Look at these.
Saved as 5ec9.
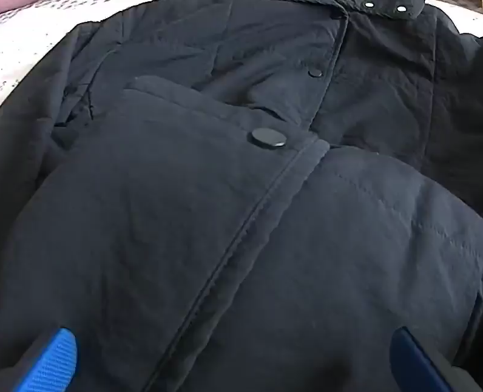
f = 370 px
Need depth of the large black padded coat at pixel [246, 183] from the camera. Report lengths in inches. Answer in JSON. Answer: {"value_in": 5.0}
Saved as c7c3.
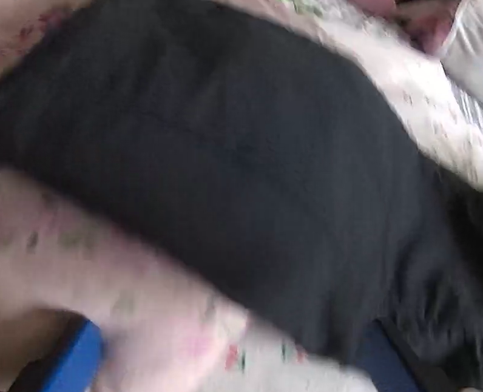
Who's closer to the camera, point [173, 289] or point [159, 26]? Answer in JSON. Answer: {"value": "point [173, 289]"}
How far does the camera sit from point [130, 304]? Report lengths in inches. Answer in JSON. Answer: {"value_in": 4.7}
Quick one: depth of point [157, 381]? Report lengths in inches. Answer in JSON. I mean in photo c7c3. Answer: {"value_in": 4.4}
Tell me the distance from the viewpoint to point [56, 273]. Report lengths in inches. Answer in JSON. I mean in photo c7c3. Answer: {"value_in": 4.4}
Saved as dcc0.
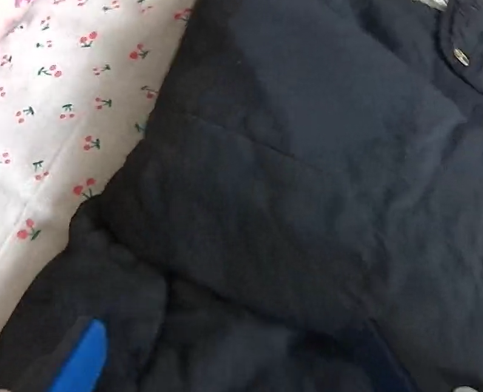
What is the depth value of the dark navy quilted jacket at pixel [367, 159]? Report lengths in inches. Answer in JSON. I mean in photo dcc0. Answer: {"value_in": 7.8}
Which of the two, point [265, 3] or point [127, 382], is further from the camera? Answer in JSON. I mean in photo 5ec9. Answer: {"value": "point [265, 3]"}
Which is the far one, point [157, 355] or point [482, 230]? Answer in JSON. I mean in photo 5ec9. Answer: {"value": "point [482, 230]"}
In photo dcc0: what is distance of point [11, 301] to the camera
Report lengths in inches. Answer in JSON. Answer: {"value_in": 6.2}
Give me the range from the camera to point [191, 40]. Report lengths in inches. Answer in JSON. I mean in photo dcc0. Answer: {"value_in": 8.2}
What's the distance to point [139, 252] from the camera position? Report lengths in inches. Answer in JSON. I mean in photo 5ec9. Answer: {"value_in": 4.5}
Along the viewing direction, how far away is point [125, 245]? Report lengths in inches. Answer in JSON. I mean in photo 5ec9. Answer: {"value_in": 4.6}
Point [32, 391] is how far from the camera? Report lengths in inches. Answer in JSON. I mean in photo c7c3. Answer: {"value_in": 2.6}
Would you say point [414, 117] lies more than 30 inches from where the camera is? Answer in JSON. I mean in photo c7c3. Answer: {"value": false}
